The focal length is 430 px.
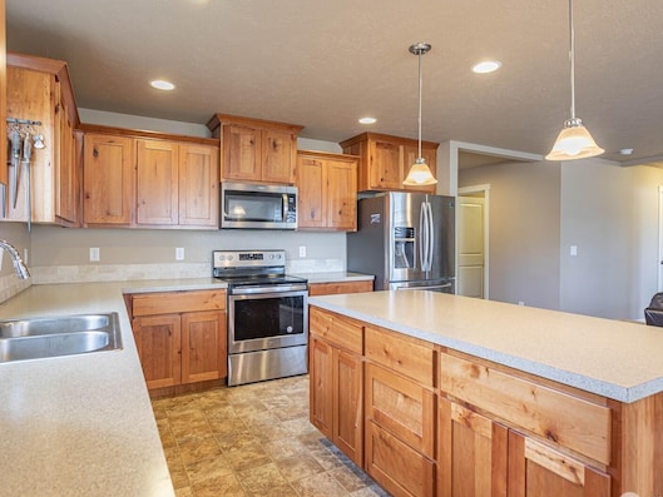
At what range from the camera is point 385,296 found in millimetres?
2496

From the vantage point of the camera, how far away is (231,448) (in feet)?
8.07

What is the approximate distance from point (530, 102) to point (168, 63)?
2.63 m

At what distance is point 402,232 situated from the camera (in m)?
4.08

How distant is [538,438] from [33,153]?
244 cm

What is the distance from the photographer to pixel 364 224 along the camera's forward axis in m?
4.37

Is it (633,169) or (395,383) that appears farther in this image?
(633,169)

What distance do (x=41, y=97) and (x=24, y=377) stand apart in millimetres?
1579

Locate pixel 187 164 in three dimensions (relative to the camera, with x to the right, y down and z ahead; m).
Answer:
(-1.22, -0.71, 3.63)

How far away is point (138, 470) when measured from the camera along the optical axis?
27.0 inches

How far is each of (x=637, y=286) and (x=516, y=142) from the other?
3.44m

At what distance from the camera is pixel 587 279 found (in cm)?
560

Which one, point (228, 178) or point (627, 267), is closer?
point (228, 178)

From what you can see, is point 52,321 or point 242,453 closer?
point 52,321

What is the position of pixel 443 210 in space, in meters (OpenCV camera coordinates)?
(1.12, -0.38, 4.28)

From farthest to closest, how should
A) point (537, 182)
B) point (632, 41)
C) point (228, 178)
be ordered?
point (537, 182) > point (228, 178) > point (632, 41)

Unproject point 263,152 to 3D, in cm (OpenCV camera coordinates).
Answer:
(-61, -86, 382)

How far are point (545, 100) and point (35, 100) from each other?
3332 mm

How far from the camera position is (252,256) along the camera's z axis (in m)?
4.08

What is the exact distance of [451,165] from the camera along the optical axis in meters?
4.52

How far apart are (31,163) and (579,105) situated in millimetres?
3723

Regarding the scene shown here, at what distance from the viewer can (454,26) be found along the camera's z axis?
2.18 m

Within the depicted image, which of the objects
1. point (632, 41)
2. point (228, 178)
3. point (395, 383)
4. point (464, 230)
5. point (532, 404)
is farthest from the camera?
point (464, 230)
